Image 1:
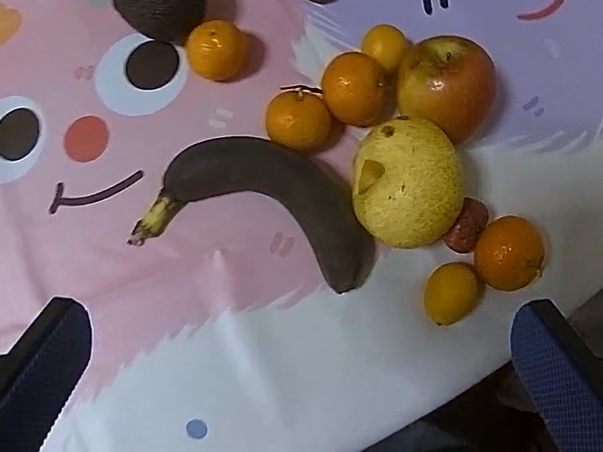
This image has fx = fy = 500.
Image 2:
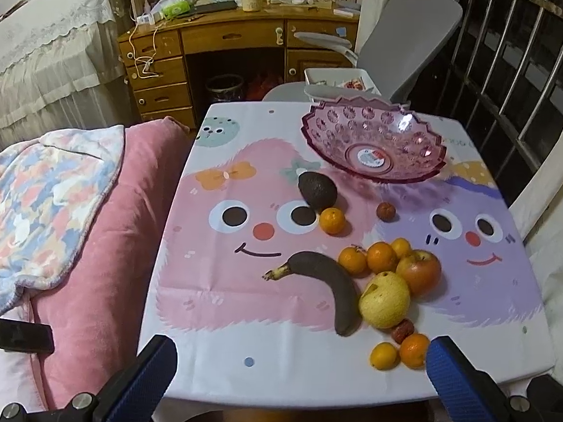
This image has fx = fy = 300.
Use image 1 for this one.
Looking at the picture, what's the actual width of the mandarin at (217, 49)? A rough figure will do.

43mm

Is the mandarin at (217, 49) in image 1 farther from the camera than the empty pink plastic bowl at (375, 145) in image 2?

Nope

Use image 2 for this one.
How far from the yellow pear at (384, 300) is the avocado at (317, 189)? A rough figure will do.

202mm

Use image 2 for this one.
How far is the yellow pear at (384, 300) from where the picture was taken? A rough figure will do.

341mm

